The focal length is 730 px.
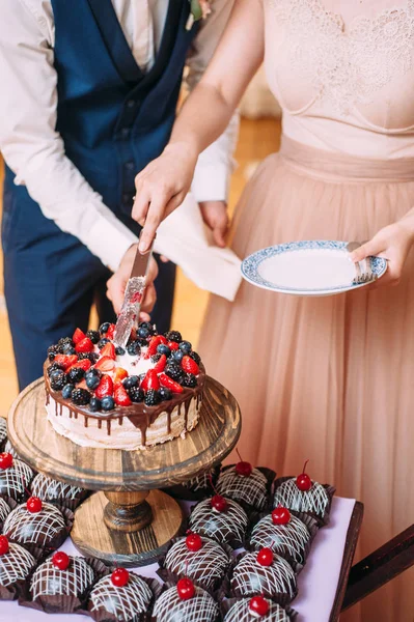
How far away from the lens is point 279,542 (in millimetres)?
1220

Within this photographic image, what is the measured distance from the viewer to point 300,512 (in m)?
1.33

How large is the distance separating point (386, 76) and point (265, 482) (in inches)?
34.6

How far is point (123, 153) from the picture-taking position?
188 centimetres

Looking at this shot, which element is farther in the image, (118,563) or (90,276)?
(90,276)

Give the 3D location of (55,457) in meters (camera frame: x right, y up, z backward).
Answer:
(-0.24, -0.23, -1.14)

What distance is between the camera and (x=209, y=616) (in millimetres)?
1074

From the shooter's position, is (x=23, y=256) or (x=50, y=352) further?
(x=23, y=256)

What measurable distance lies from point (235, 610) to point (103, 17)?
51.3 inches

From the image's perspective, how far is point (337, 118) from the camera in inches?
64.1

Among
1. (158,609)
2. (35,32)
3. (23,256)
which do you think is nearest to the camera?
(158,609)

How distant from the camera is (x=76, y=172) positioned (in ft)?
5.81

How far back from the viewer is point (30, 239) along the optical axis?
1931 mm

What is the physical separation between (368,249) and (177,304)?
2.38m

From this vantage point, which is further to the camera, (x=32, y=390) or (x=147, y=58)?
(x=147, y=58)

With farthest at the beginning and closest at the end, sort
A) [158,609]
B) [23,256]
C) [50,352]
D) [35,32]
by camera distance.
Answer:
[23,256] → [35,32] → [50,352] → [158,609]

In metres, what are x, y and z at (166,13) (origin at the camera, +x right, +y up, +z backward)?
(-0.10, 0.74, -1.80)

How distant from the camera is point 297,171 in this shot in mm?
1772

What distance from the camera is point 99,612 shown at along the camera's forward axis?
1081 mm

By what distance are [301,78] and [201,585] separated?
1.08 m

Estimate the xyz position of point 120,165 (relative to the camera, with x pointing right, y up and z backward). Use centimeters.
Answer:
(-22, 38, -188)

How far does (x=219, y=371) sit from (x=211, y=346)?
75mm

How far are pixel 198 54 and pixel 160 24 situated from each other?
9.2 inches
